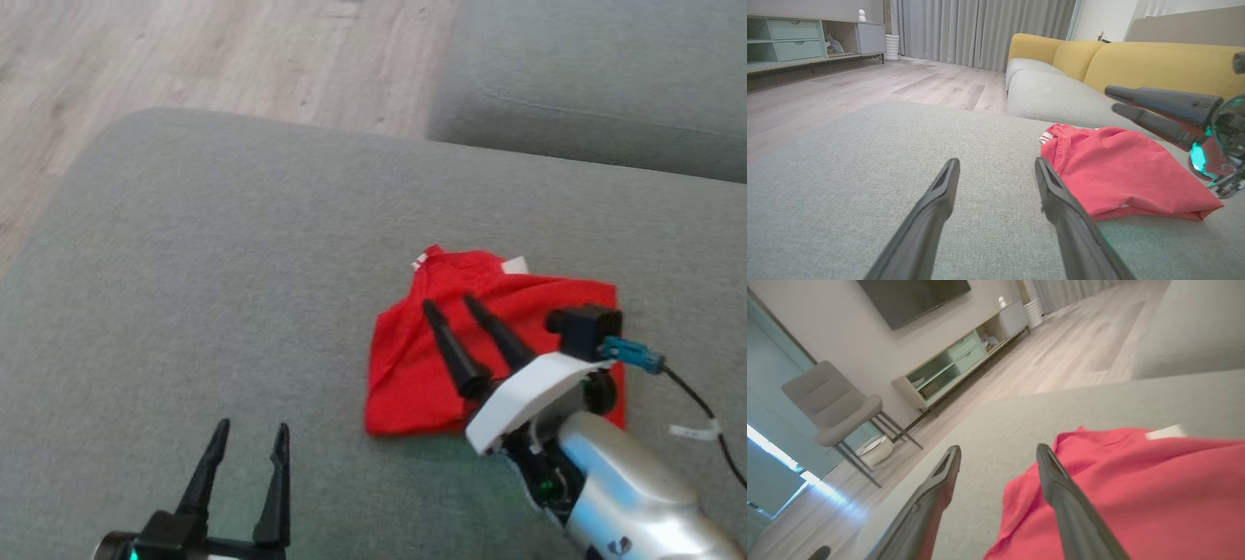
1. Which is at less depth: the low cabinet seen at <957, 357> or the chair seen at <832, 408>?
The chair is the nearer one.
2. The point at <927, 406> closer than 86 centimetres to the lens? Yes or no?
no
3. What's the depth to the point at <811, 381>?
I'd estimate 111.2 centimetres.
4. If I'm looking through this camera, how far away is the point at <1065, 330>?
Roughly 208.1 centimetres.
